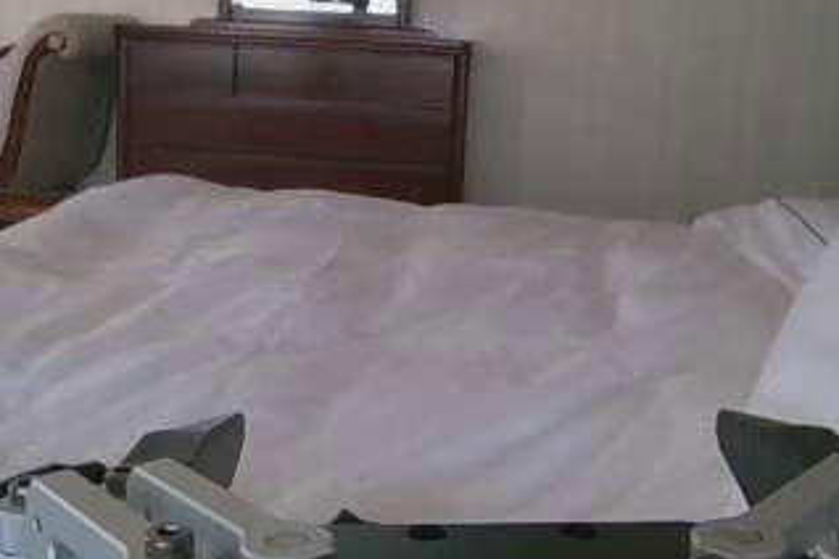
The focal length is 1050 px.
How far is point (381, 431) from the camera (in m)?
0.84
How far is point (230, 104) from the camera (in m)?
3.33
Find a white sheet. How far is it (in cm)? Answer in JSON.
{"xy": [431, 365], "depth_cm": 100.4}
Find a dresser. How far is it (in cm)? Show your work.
Pixel: (225, 101)
Edges: (118, 98), (466, 118)
Apparent size = √((466 − 118)² + (118 − 98)²) = 349 px
Real size ≈ 112.0 cm
Distance = focal length × real size / apparent size = 1050 × 112.0 / 349 = 337.0 cm
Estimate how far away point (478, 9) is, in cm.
369.0
